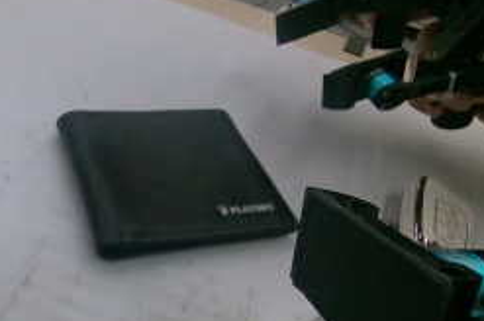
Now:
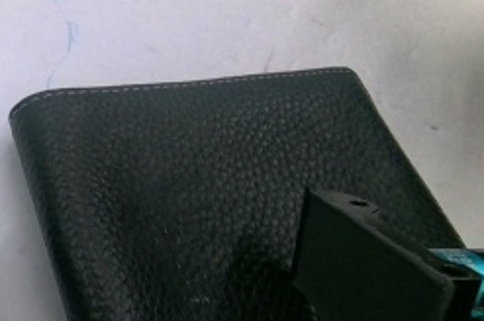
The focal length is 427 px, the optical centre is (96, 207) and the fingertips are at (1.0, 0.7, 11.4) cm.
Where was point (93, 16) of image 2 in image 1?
[97, 89]
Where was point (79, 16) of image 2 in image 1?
[90, 89]
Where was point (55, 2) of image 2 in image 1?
[78, 84]
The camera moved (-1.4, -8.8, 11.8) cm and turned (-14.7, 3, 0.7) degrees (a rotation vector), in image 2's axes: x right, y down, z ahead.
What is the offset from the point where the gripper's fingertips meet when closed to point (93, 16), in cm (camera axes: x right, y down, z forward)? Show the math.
In image 1: (97, 89)
Lens distortion: small
Corrected for the turn = (97, 89) rotated by (14.7, -3, -0.7) degrees = (71, -41)
Parallax in y = -41 - 16 = -57 px
Pixels from centre = -41 - 207 = -248 px
Depth = (focal length * move down - pixels from centre * move ahead) / parallax = (427 * (-8.8) - (-248) * 11.8) / (-57) = (-3757.6 - (-2926.4)) / (-57) = -831.2 / (-57) = 14.6 cm
Right of the camera = (x - centre x) * depth / focal length = (93 - 96) * 14.6 / 427 = -0.1 cm
Down from the camera = (y - centre y) * depth / focal length = (16 - 207) * 14.6 / 427 = -6.5 cm
From the fingertips = (right, down, depth) - fingertips = (-0.1, -6.5, 14.6) - (1.0, 0.7, 11.4) = (-1.1, -7.2, 3.2) cm
Between the fingers? no
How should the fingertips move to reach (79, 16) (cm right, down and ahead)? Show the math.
In image 1: (90, 89)
Lens distortion: small
Corrected for the turn = (90, 89) rotated by (14.7, -3, -0.7) degrees = (63, -41)
Parallax in y = -41 - 16 = -57 px
Pixels from centre = -41 - 207 = -248 px
Depth = (focal length * move down - pixels from centre * move ahead) / parallax = (427 * (-8.8) - (-248) * 11.8) / (-57) = (-3757.6 - (-2926.4)) / (-57) = -831.2 / (-57) = 14.6 cm
Right of the camera = (x - centre x) * depth / focal length = (79 - 96) * 14.6 / 427 = -0.6 cm
Down from the camera = (y - centre y) * depth / focal length = (16 - 207) * 14.6 / 427 = -6.5 cm
From the fingertips = (right, down, depth) - fingertips = (-0.6, -6.5, 14.6) - (1.0, 0.7, 11.4) = (-1.6, -7.2, 3.2) cm
Between the fingers? no
